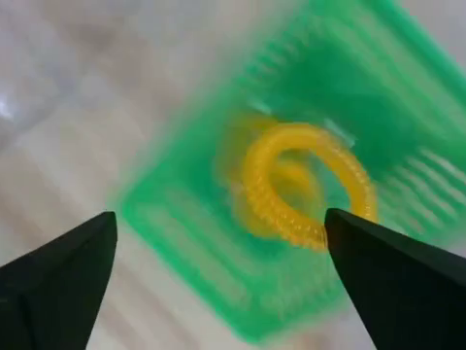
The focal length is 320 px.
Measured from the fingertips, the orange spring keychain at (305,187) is 9.1 cm away.
